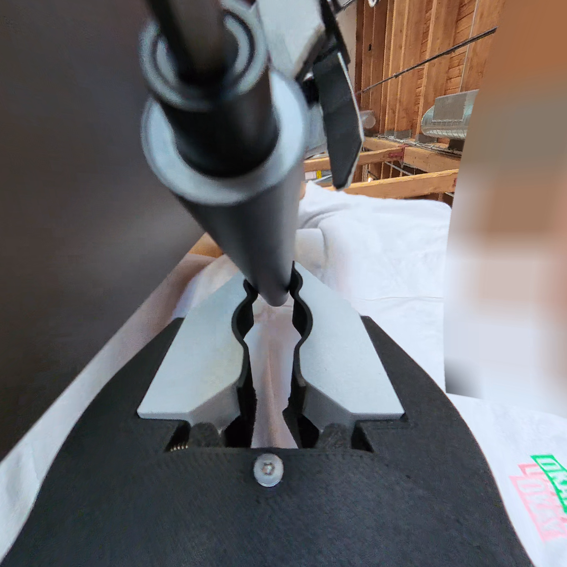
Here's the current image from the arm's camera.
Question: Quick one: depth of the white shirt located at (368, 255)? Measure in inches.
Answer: 10.1in

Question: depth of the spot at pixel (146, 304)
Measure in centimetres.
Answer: 17.6cm

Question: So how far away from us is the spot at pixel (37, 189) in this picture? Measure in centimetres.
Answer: 9.1cm

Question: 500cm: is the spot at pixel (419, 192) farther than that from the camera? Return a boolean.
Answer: False

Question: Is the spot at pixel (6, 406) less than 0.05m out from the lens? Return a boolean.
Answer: False

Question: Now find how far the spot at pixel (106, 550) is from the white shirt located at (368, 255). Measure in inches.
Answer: 10.0in

